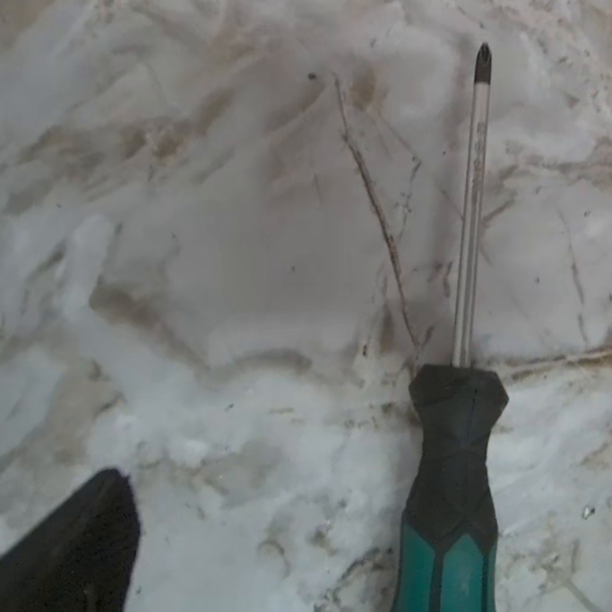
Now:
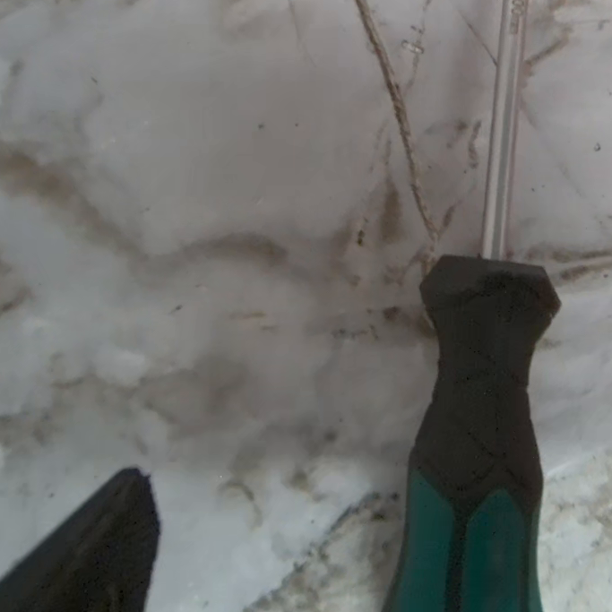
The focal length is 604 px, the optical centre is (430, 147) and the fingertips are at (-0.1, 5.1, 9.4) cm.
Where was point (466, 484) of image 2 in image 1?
[442, 534]
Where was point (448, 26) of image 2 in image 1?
[428, 192]
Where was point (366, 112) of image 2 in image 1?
[369, 256]
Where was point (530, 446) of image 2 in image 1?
[490, 508]
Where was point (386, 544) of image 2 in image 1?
[384, 588]
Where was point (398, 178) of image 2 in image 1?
[392, 306]
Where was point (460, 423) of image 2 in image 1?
[438, 490]
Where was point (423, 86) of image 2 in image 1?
[410, 236]
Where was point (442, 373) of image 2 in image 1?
[425, 453]
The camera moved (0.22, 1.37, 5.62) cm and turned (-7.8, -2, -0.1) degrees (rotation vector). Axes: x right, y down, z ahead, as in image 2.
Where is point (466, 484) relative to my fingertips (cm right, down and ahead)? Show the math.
In image 1: (442, 534)
Lens distortion: small, but non-square pixels can throw off triangulation
Depth ≈ 10.9 cm
Right of the camera ≈ 0.7 cm
Down from the camera ≈ 5.7 cm
From the fingertips = (right, down, depth) - fingertips = (0.7, 5.7, 10.9) - (-0.1, 5.1, 9.4) = (0.8, 0.6, 1.5) cm
If I closed now, would that point be between the fingertips? maybe
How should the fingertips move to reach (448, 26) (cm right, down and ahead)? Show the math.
In image 1: (428, 192)
Lens distortion: small, but non-square pixels can throw off triangulation
Depth ≈ 14.3 cm
Right of the camera ≈ 0.4 cm
Down from the camera ≈ -2.7 cm
From the fingertips = (right, down, depth) - fingertips = (0.4, -2.7, 14.3) - (-0.1, 5.1, 9.4) = (0.5, -7.8, 4.9) cm
If I closed now, would that point be between the fingertips? no
